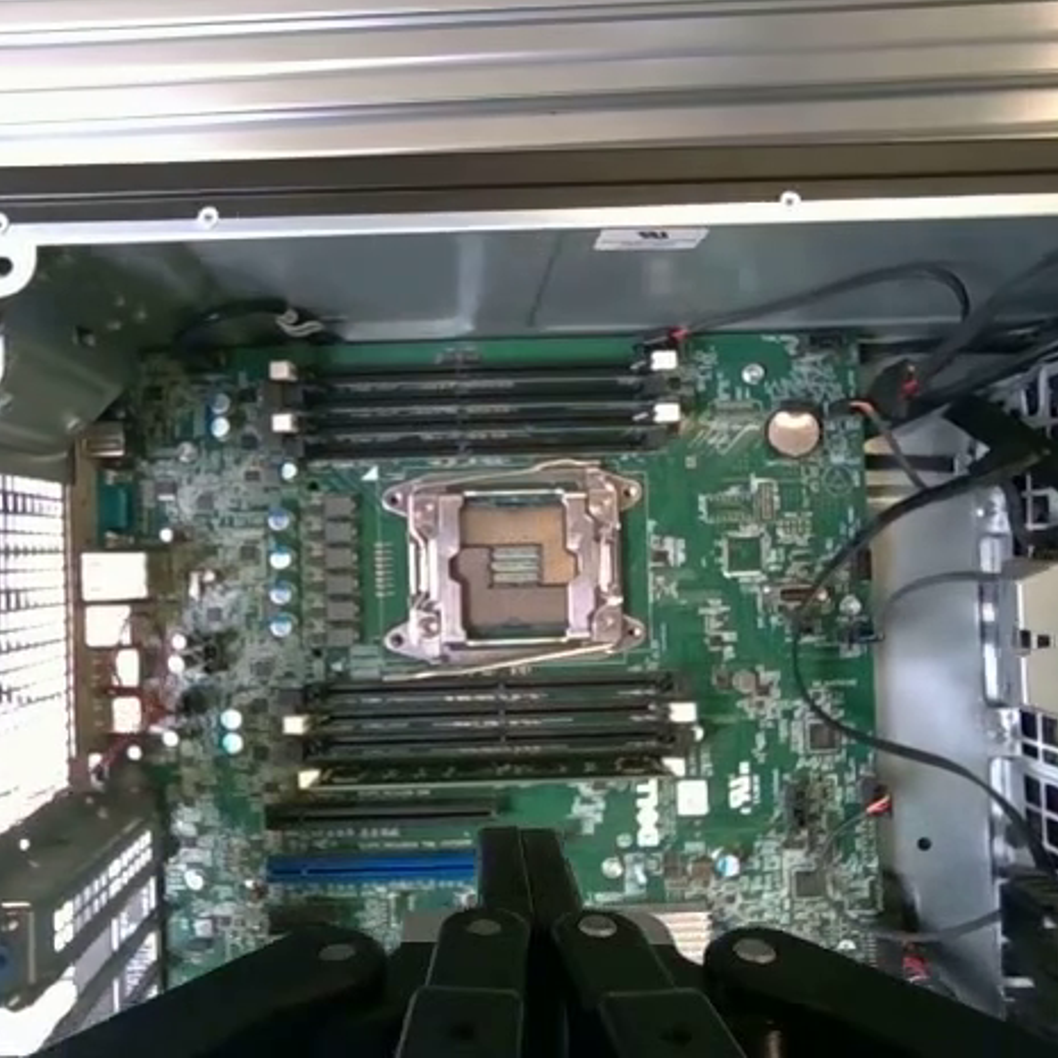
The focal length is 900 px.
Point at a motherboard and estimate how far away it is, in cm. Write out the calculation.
Pixel: (472, 585)
Endpoints: (137, 664), (871, 638)
Size in pixels = sqrt((871 - 137)**2 + (664 - 638)**2) = 734 px
True size ~ 28.5 cm
Depth = focal length * true size / size in pixels = 900 * 28.5 / 734 = 34.9 cm
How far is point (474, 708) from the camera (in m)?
0.352
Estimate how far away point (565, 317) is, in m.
0.335
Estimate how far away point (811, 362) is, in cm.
36.0
